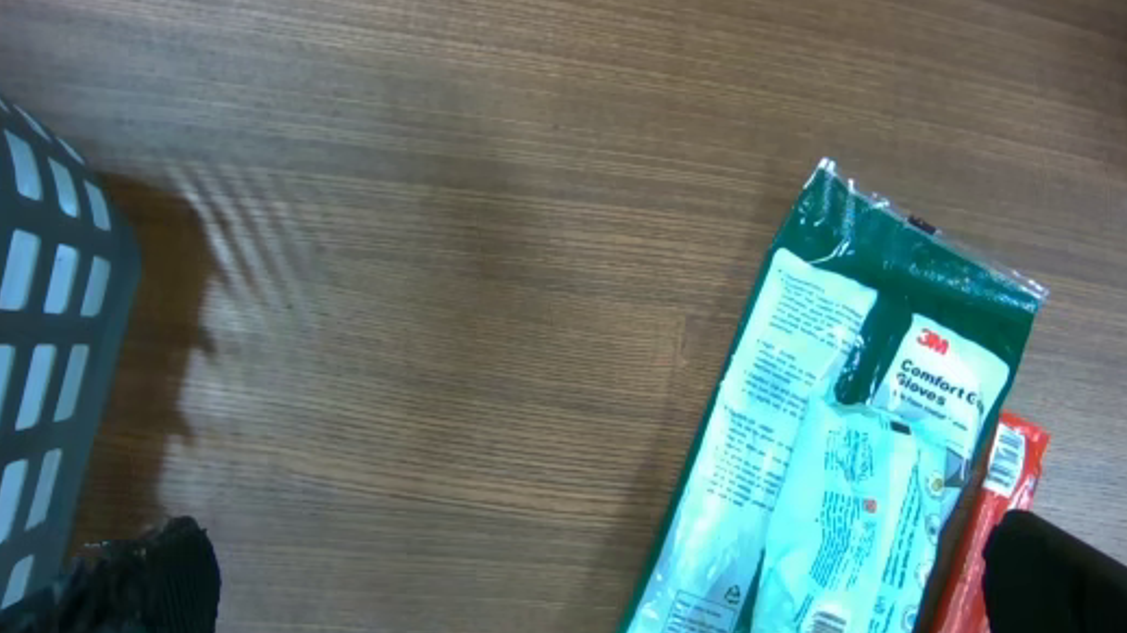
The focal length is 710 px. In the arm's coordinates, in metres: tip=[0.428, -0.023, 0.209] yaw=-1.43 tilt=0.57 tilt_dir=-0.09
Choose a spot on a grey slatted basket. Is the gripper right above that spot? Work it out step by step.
Grey slatted basket: at (29, 242)
Where the gripper would land: (542, 432)
Gap right in the picture ≈ -0.154 m
Gap up in the picture ≈ 0.062 m
Picture right, in the arm's axes = (cos(yaw), sin(yaw)) = (cos(-1.43), sin(-1.43)) = (0.140, -0.990)
Picture up, in the arm's axes = (-sin(yaw), cos(yaw)) = (0.990, 0.140)
Move = gap right · picture right + gap up · picture up = -0.154 · (0.140, -0.990) + 0.062 · (0.990, 0.140) = (0.040, 0.161) m
New position = tip + move = (0.428, -0.023) + (0.040, 0.161) = (0.468, 0.138) m
Distance to move = √(0.040² + 0.161²) = 0.166 m
Lined up (within 0.02 m)? 0.166 ≥ 0.02, so no
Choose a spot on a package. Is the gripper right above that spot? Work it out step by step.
Package: at (864, 272)
Where the gripper would land: (542, 432)
Gap right in the picture ≈ 0.147 m
Gap up in the picture ≈ 0.073 m
Picture right, in the arm's axes = (cos(yaw), sin(yaw)) = (cos(-1.43), sin(-1.43)) = (0.140, -0.990)
Picture up, in the arm's axes = (-sin(yaw), cos(yaw)) = (0.990, 0.140)
Move = gap right · picture right + gap up · picture up = 0.147 · (0.140, -0.990) + 0.073 · (0.990, 0.140) = (0.093, -0.135) m
New position = tip + move = (0.428, -0.023) + (0.093, -0.135) = (0.521, -0.158) m
Distance to move = √(0.093² + (-0.135)²) = 0.164 m
Lined up (within 0.02 m)? 0.164 ≥ 0.02, so no
